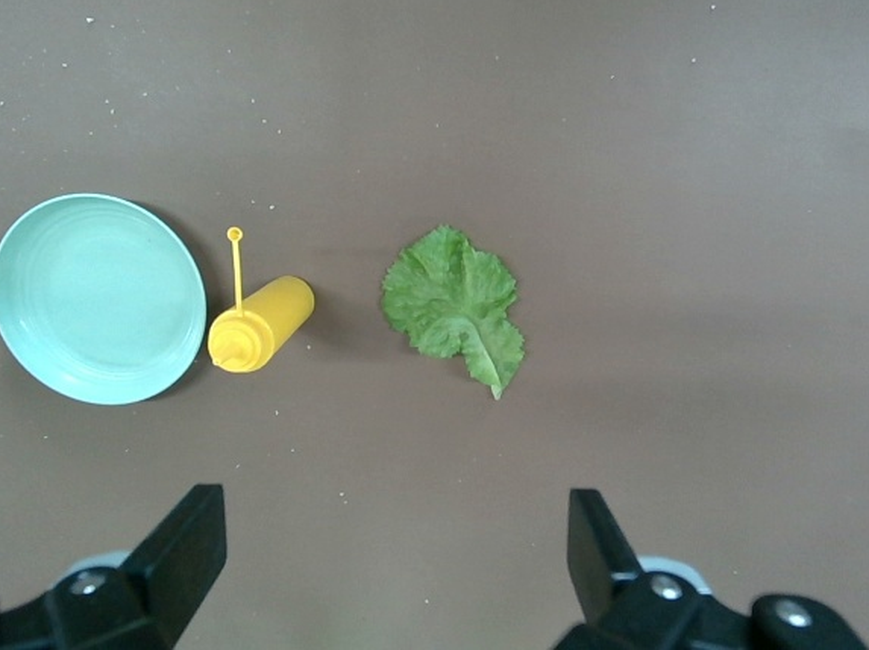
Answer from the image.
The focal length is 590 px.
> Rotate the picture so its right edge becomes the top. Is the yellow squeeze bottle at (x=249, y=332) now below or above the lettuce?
Below.
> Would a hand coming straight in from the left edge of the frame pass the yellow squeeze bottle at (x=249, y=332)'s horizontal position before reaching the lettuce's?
Yes.
